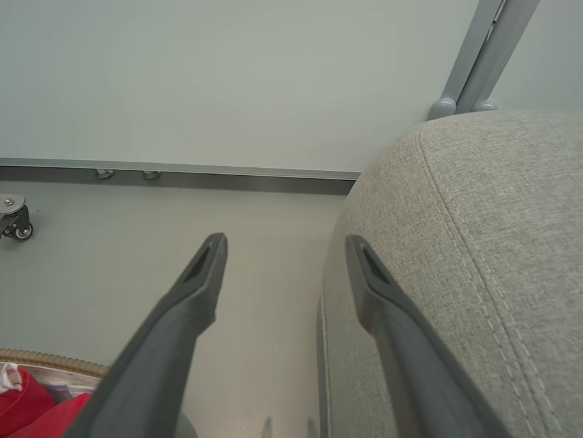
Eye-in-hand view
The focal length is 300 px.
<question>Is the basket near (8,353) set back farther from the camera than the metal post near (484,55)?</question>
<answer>no</answer>
